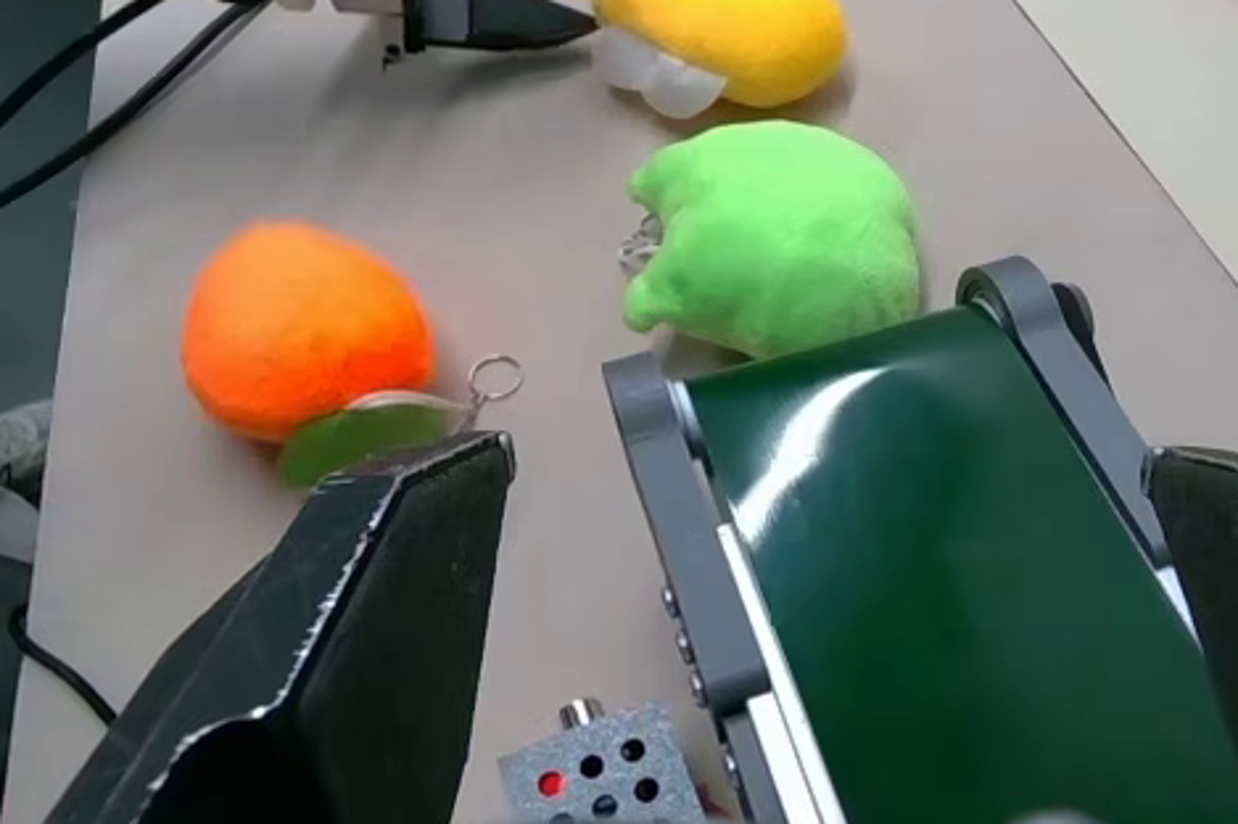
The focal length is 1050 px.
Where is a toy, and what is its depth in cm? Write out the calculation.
Pixel: (716, 17)
Edges: (600, 22), (843, 22)
Size in the image = 843 - 600 = 243 px
Physical size: about 9.4 cm
Depth = focal length * physical size / size in the image = 1050 * 9.4 / 243 = 40.6 cm
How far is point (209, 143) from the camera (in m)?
0.414
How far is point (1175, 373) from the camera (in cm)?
33.3
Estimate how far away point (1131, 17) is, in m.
0.440
